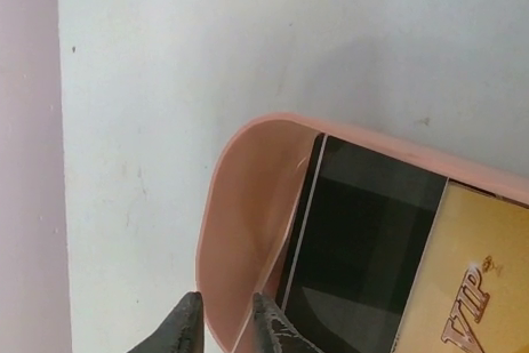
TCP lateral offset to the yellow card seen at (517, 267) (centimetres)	right: 8.2
